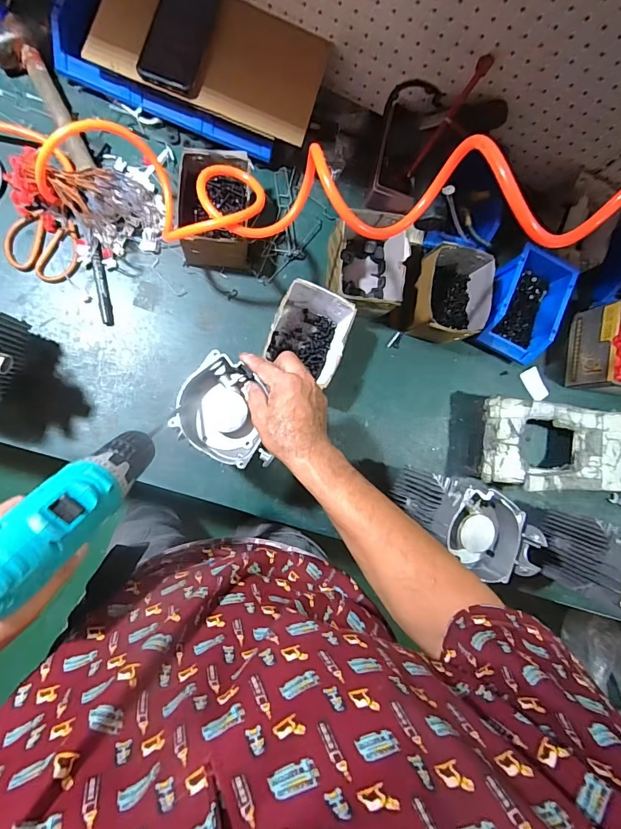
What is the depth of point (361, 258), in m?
0.64
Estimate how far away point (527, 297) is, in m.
0.71
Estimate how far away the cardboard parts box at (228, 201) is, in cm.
63.8
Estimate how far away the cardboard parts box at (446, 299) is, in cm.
72.6
